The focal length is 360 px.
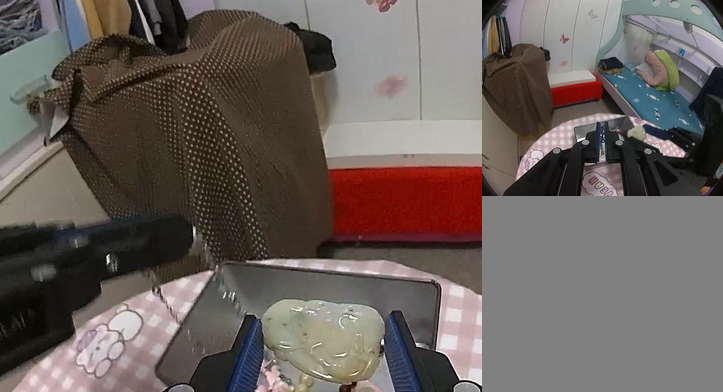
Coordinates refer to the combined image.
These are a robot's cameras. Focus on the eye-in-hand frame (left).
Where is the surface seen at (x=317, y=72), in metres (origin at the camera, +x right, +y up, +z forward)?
(0.245, 0.429, 1.162)

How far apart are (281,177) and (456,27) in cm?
87.3

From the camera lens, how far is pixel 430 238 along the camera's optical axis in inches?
44.39

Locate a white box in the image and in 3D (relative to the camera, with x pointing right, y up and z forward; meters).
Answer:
[415,144], at (0.580, 0.189, 1.100)

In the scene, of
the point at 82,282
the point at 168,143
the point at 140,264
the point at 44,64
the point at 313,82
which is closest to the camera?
the point at 82,282

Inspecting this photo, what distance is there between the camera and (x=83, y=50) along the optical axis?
3.026 feet

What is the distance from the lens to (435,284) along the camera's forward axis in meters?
0.172

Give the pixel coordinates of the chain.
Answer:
(157, 288)

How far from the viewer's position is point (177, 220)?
0.462 feet

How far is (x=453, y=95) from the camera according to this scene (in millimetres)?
1159

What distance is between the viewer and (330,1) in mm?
1157

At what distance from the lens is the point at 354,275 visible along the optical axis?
19.7 centimetres

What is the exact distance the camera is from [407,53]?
1.154 m

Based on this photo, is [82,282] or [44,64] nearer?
[82,282]

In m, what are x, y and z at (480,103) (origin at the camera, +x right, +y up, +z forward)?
(0.890, 0.392, 1.124)

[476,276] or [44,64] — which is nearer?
[44,64]

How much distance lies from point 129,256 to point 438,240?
1.248m

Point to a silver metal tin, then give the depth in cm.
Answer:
[420, 295], 18.1 cm

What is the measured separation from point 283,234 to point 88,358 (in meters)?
0.643

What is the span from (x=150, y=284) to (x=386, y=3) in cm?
127.1

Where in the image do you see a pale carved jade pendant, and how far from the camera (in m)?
(321, 342), 0.110 m
